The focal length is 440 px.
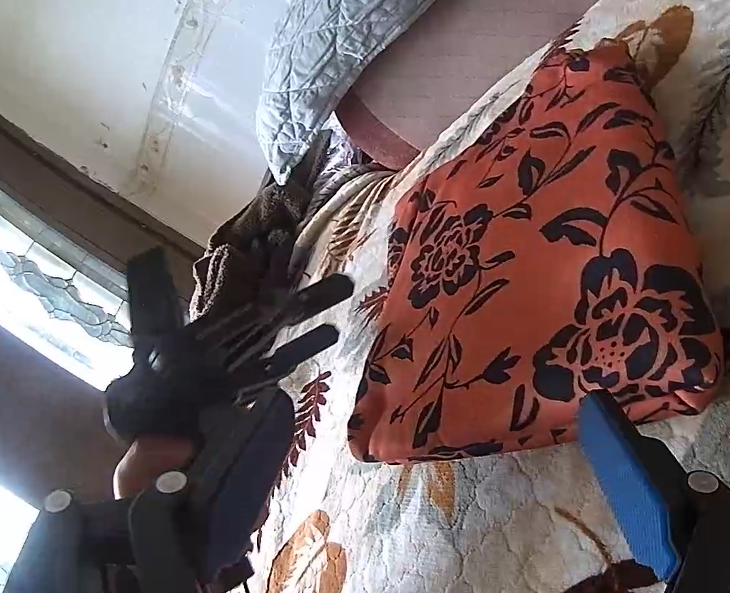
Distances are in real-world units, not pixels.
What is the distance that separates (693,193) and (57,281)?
58.06 inches

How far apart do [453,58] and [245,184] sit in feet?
2.98

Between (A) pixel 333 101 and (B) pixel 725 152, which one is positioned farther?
(A) pixel 333 101

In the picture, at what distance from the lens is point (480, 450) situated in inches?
8.49

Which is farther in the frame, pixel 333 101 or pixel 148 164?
pixel 148 164

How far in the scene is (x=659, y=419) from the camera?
146 mm

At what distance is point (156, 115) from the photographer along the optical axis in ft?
3.75

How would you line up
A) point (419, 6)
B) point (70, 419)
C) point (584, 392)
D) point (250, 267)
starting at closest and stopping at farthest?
point (584, 392) < point (419, 6) < point (250, 267) < point (70, 419)

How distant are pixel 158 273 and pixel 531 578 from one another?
0.880 feet

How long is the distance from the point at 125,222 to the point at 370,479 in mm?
1348

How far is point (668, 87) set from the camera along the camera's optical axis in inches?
9.08

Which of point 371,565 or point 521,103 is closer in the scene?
point 371,565

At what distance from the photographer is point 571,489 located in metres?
0.17

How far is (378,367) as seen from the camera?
11.64 inches

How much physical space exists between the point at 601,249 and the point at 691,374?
0.217 ft

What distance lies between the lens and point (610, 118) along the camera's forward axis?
0.654ft

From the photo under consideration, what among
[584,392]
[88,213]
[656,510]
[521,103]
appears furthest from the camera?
[88,213]

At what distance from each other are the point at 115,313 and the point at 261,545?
3.475 ft

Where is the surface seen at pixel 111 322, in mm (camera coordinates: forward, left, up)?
(1197, 790, -88)

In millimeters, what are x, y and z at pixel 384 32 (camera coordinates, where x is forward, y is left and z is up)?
(502, -15, 345)

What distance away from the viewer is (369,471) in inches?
13.04

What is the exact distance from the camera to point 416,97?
61.1cm

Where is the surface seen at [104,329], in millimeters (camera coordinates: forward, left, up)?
(1173, 804, -109)
